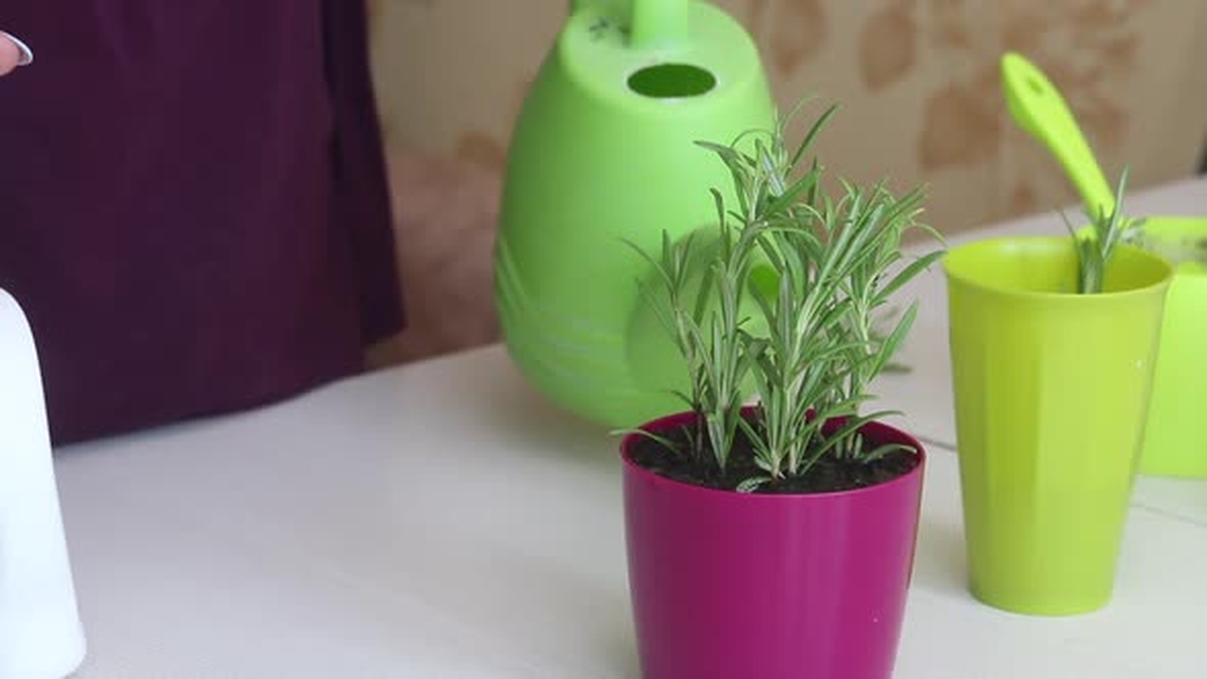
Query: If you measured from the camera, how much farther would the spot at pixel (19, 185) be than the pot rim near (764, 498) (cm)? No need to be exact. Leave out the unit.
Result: 32
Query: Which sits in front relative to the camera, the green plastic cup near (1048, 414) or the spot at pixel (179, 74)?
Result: green plastic cup near (1048, 414)
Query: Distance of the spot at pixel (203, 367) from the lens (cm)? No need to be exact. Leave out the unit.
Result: 129
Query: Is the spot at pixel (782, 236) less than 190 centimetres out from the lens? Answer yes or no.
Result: yes
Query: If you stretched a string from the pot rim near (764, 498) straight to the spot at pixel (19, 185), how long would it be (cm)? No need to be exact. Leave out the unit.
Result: 50
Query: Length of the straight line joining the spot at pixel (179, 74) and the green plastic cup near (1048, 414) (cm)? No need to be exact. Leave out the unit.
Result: 51
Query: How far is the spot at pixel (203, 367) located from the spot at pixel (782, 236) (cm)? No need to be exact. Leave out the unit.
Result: 47
